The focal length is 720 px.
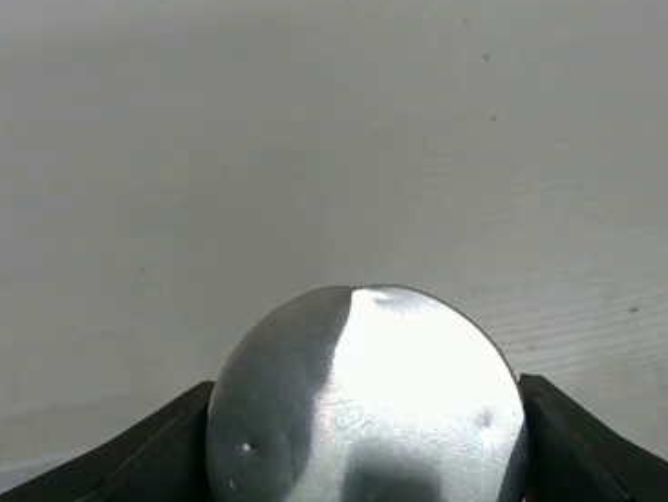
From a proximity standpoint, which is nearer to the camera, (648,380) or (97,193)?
(648,380)

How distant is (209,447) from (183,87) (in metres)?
0.262

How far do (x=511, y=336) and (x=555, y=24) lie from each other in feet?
0.509

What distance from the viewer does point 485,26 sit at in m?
0.351

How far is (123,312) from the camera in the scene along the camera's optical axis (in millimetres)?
327

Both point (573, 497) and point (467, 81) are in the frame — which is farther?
point (467, 81)

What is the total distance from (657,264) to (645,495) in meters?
0.252

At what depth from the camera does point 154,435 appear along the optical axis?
0.362 ft

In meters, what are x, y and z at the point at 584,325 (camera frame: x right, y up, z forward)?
(0.108, -0.032, 0.302)

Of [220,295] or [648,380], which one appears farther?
[220,295]

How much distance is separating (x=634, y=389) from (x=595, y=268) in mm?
55

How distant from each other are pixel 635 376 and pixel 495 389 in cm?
19.7

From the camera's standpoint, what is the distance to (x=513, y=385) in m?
0.126

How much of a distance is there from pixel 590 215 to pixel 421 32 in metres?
0.121

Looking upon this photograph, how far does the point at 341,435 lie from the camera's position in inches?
4.90

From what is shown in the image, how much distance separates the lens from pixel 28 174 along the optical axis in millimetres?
353

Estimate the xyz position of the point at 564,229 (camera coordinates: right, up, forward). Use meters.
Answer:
(0.103, 0.009, 0.316)

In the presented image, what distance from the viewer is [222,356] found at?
31.6cm

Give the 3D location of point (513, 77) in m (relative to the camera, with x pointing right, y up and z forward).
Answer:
(0.085, 0.082, 0.341)

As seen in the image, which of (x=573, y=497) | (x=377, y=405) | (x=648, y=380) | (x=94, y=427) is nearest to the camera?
(x=573, y=497)

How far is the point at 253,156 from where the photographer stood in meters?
0.343

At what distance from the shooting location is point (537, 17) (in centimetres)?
35.0

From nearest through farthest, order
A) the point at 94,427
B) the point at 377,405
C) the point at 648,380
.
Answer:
the point at 377,405 < the point at 648,380 < the point at 94,427
